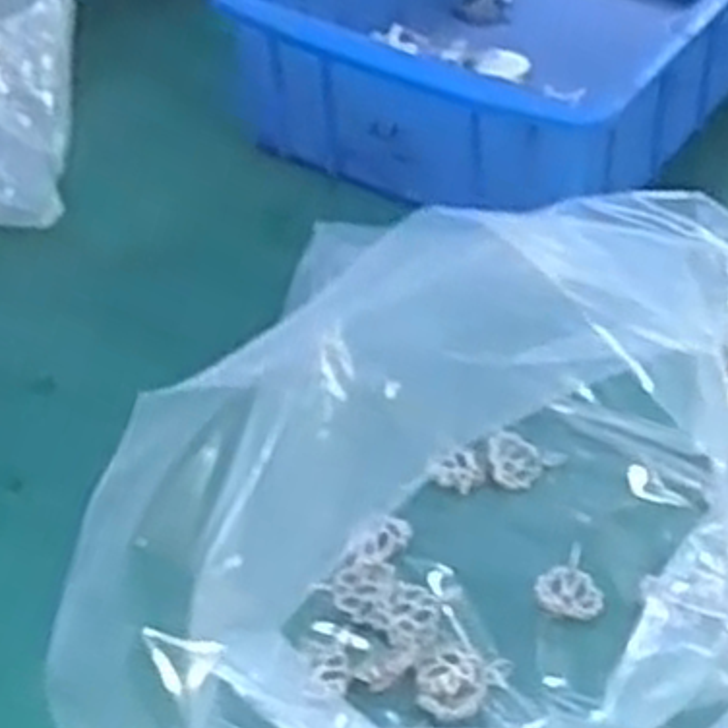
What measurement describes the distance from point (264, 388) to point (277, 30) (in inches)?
12.51

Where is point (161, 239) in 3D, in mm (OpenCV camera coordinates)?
(-91, -56, 650)

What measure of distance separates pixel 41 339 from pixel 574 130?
24.4 cm

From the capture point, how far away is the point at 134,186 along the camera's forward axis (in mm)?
669

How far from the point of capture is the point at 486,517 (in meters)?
0.516

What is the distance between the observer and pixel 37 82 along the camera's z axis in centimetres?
72.1

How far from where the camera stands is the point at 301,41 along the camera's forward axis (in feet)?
2.159

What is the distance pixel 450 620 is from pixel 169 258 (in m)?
0.247

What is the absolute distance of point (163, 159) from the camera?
68.4 cm

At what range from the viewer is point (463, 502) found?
0.521 metres

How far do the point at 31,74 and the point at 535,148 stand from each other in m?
0.269

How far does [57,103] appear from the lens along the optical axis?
0.726m

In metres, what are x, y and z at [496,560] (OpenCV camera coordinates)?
(0.049, 0.072, 0.500)

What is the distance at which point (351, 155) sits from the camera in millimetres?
677

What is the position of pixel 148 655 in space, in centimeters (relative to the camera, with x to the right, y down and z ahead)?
(-5.9, 8.0, 38.2)

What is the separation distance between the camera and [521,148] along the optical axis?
1.985ft
